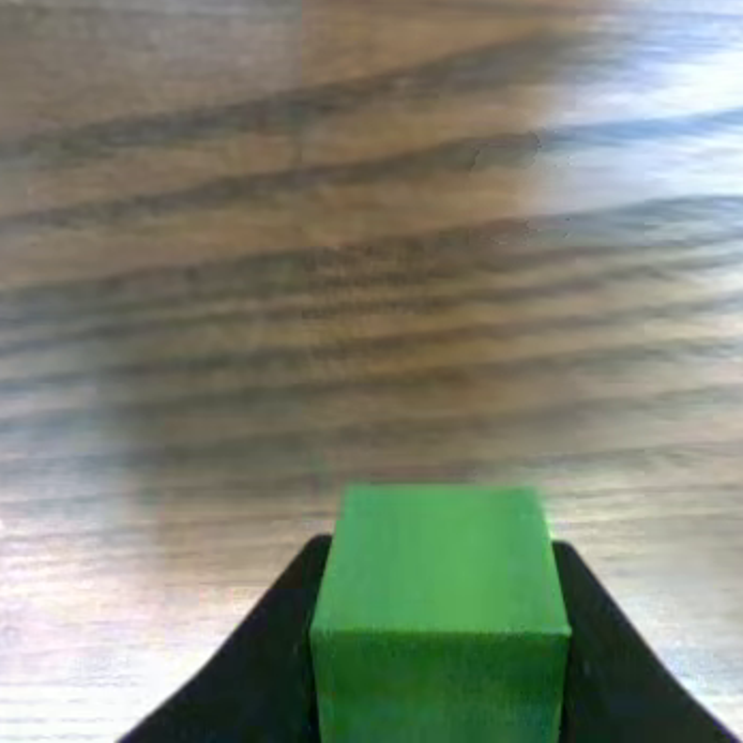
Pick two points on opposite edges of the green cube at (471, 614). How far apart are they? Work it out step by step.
Physical size ~ 2.6 cm
Opposite edges: (315, 614), (564, 614)
Apparent size = 564 - 315 = 249 px
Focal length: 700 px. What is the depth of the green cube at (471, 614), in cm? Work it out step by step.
Distance from the camera = focal length * physical size / apparent size = 700 * 2.6 / 249 = 7.3 cm
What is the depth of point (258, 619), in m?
0.077
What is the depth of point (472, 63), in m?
0.098
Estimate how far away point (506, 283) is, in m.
0.110
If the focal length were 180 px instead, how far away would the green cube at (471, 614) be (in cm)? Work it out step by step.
Distance from the camera = focal length * physical size / apparent size = 180 * 2.6 / 249 = 1.9 cm
